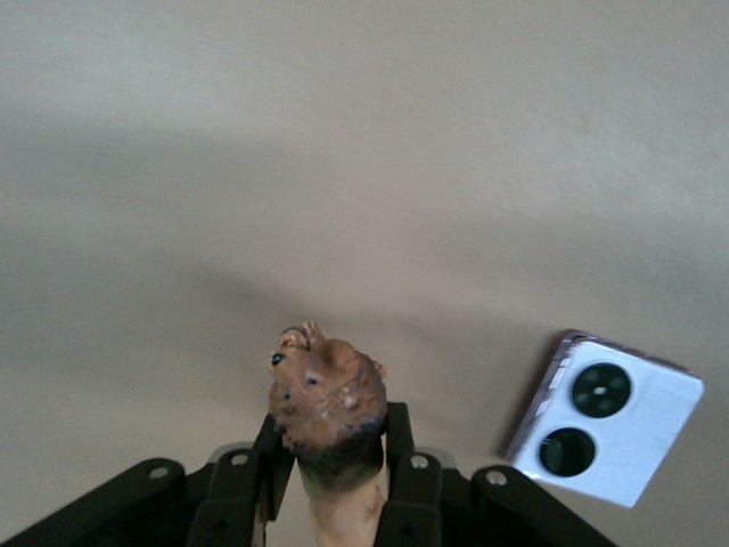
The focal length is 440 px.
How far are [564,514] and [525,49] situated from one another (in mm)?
188

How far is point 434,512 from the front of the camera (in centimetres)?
9.2

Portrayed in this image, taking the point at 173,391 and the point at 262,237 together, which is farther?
the point at 173,391

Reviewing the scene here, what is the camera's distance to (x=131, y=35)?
206 mm

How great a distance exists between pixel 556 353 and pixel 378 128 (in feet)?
0.48

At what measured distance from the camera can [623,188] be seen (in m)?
0.21

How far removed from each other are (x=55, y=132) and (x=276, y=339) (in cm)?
15.1

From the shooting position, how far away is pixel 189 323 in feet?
0.79

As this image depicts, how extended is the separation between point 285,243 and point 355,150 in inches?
2.30

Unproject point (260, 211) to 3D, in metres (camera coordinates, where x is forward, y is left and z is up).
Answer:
(0.223, 0.054, 0.034)

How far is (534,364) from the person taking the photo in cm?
23.5

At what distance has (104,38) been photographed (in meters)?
0.21

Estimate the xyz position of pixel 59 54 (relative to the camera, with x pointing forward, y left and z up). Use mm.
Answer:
(210, 147, 107)

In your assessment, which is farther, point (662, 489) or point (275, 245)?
point (662, 489)

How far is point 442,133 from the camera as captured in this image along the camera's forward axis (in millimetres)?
209

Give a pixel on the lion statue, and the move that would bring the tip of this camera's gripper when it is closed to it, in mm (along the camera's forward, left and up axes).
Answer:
(328, 399), offset (-36, 1, 27)

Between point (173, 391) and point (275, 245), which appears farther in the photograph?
point (173, 391)

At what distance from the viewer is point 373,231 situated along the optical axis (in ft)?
0.73
